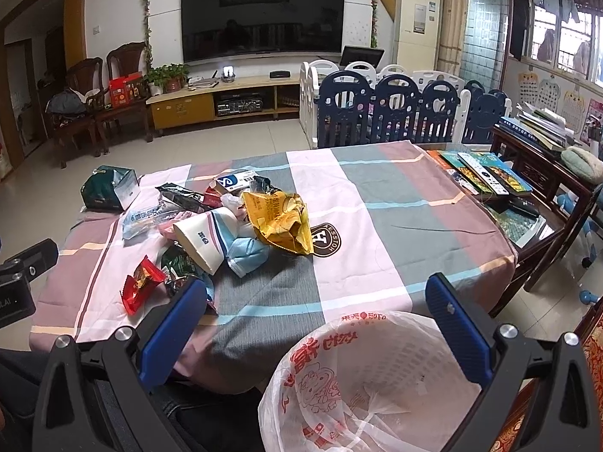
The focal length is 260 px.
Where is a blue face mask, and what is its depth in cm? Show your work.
Pixel: (249, 253)
Endpoints: (230, 267), (261, 241)
Size in pixels = √((261 − 230)² + (267 − 241)²) = 40 px
True size ≈ 6.0 cm
Distance = focal length × true size / size in pixels = 260 × 6.0 / 40 = 39.0 cm
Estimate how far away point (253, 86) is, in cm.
215.7
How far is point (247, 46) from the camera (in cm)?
225.4
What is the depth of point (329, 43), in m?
2.436
